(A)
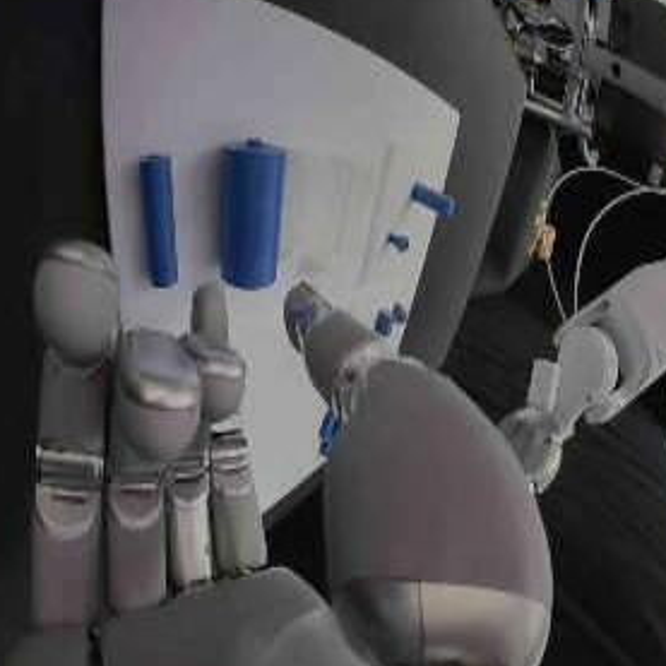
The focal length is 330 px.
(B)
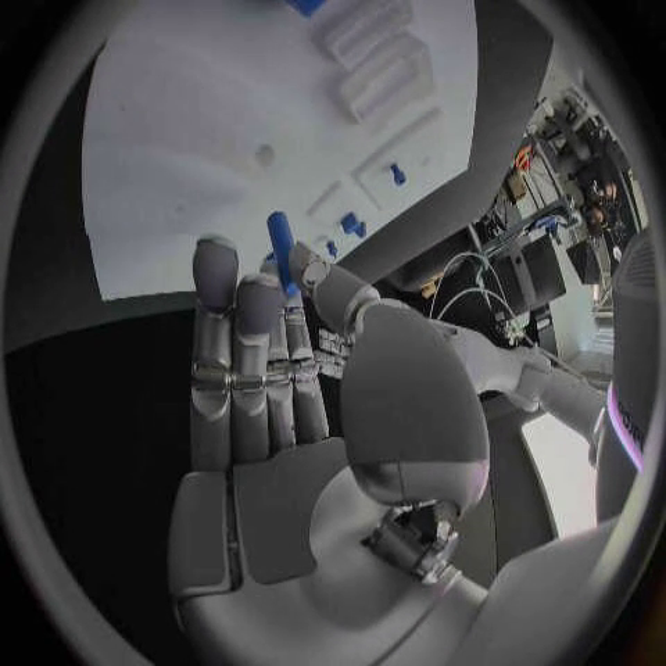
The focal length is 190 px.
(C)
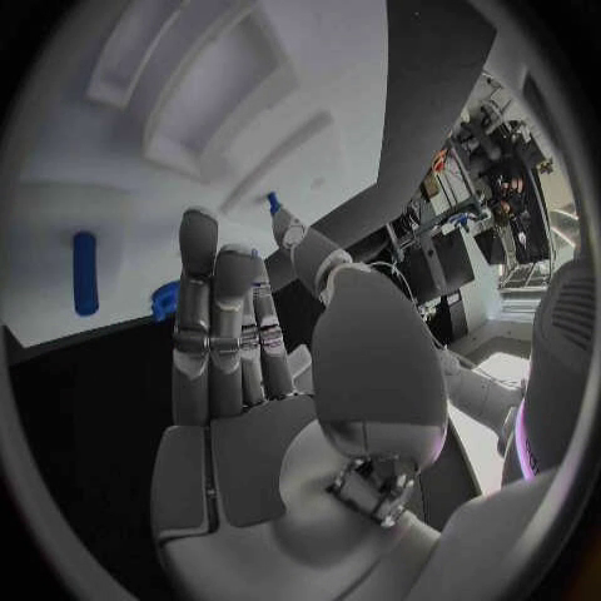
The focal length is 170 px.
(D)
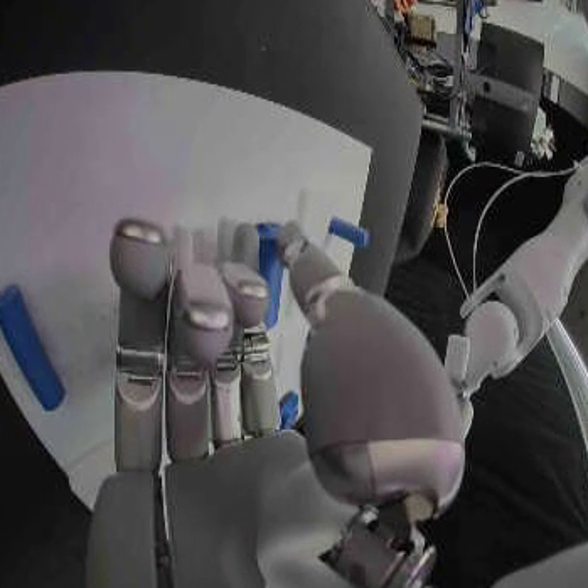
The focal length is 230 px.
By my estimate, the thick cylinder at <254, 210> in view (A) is 0.15 meters from the camera.
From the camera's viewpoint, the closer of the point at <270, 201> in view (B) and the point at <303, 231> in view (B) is the point at <270, 201> in view (B).
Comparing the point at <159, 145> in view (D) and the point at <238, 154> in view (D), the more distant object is the point at <238, 154> in view (D).
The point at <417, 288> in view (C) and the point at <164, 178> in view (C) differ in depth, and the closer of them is the point at <164, 178> in view (C).
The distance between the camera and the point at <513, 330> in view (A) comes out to 2.28 meters.
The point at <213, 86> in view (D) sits 0.10 meters from the camera.
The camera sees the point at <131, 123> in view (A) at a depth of 0.11 meters.
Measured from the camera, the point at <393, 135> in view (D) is 0.33 meters away.
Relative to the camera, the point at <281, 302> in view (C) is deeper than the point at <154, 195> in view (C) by 1.45 meters.
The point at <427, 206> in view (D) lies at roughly 1.17 meters from the camera.
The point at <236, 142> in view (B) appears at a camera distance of 0.10 meters.
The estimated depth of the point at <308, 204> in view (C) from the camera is 0.19 meters.
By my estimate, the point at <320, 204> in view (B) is 0.20 meters from the camera.
